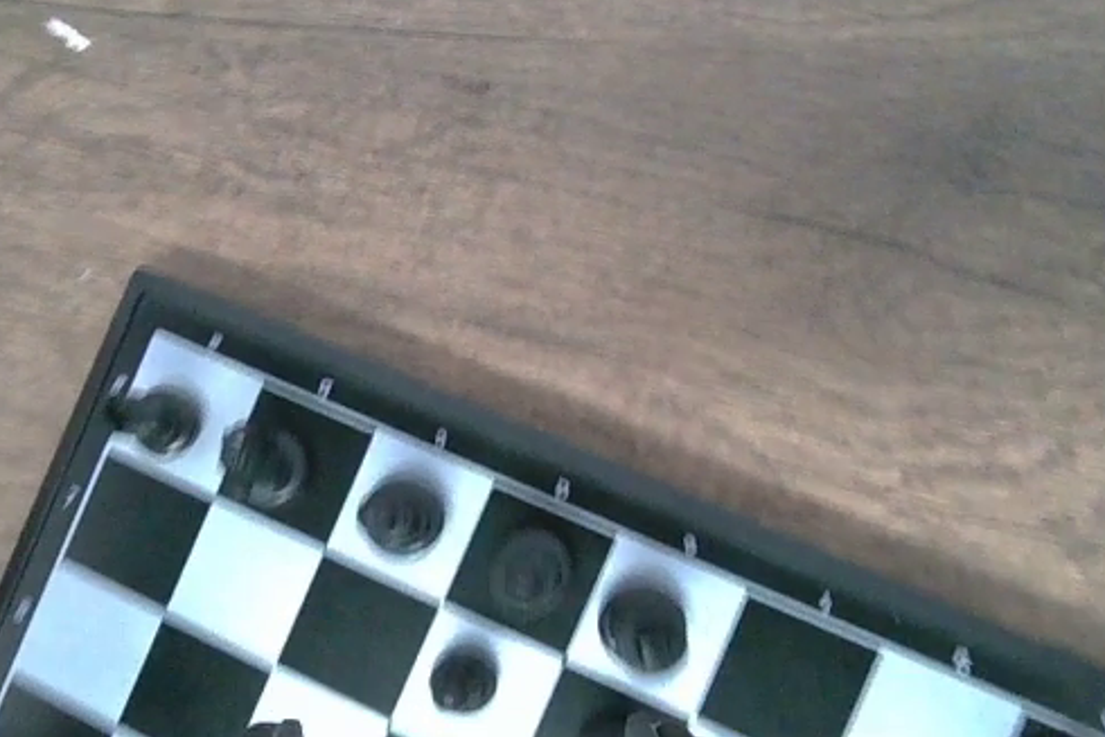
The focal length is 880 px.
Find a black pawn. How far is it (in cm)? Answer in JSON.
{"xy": [641, 620], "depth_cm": 19.8}
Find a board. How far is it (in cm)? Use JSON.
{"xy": [179, 605], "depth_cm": 22.1}
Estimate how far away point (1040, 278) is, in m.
0.212
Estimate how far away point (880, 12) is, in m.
0.222
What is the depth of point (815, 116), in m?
0.223
